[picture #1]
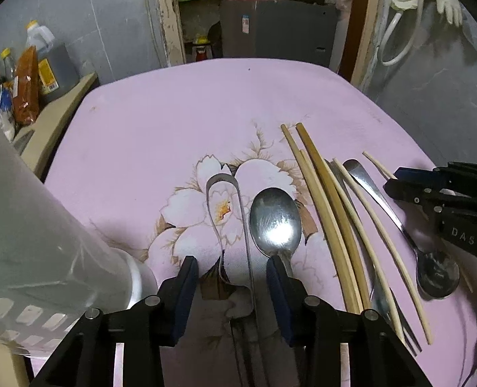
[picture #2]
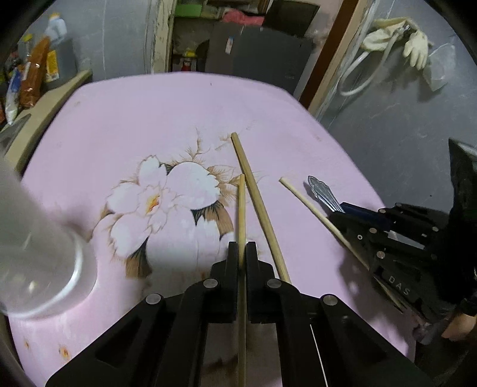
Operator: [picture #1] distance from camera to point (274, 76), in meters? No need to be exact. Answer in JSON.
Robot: {"result_m": 0.27}
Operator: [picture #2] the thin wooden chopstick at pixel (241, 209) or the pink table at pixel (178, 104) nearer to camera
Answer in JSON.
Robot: {"result": "thin wooden chopstick"}
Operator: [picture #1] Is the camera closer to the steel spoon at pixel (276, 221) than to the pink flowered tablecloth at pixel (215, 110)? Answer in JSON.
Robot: {"result": true}
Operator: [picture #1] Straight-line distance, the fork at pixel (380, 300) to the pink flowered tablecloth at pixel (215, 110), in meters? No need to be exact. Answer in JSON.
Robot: {"result_m": 0.23}
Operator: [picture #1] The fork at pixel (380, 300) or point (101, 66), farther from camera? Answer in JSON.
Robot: {"result": "point (101, 66)"}
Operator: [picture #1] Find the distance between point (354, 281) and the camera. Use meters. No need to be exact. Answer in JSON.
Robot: {"result_m": 0.11}
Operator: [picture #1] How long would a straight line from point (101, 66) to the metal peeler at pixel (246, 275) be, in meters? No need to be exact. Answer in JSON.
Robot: {"result_m": 0.62}
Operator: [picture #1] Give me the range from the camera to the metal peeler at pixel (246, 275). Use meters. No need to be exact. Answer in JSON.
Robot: {"result_m": 0.12}
